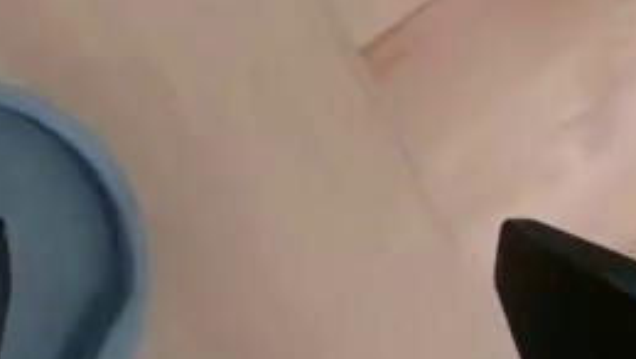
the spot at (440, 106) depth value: 256mm
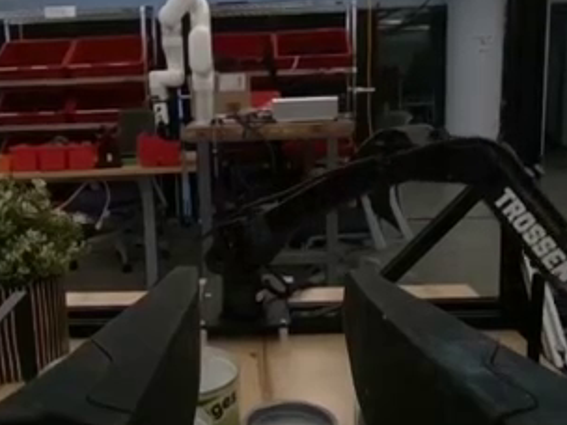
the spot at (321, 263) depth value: 2904mm
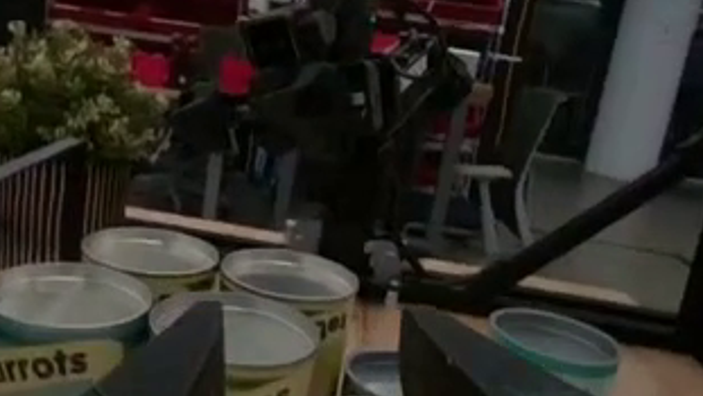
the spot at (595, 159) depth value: 5208mm
